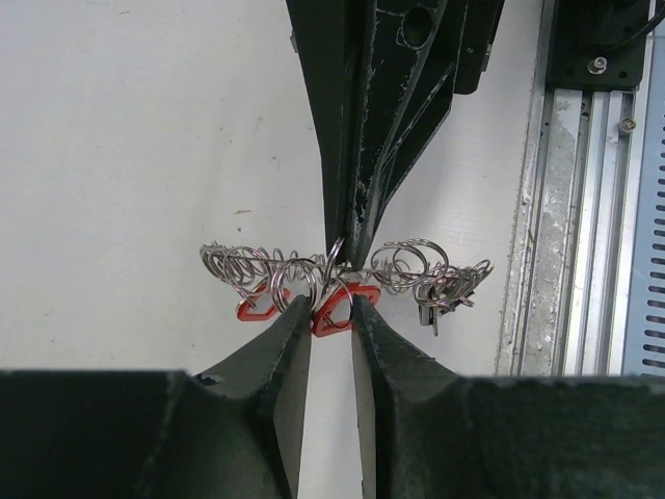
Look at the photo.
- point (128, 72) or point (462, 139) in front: point (462, 139)
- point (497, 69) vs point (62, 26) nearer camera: point (497, 69)
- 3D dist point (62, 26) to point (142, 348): 36cm
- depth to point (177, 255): 37cm
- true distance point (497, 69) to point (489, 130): 6cm
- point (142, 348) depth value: 37cm
